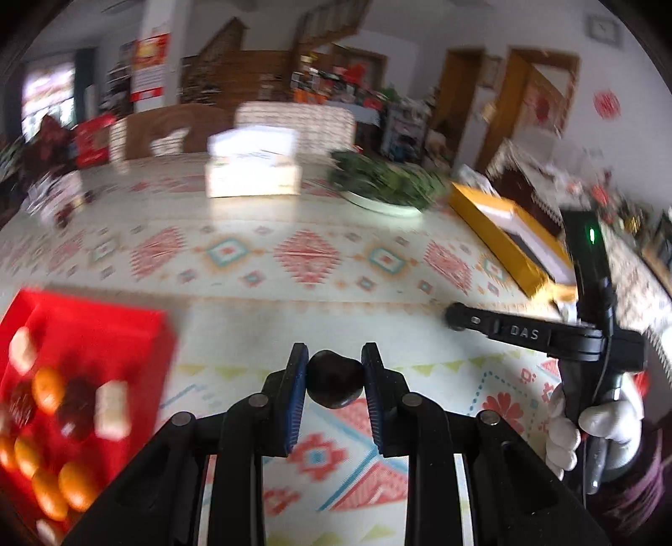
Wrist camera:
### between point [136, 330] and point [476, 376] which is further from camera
point [476, 376]

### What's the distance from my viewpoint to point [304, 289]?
~9.7 inches

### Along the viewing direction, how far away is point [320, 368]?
~4.2 inches

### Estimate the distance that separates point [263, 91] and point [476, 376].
~145.0 inches

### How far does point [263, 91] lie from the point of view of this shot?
~102.2 inches

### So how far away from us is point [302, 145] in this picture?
~31.5 inches

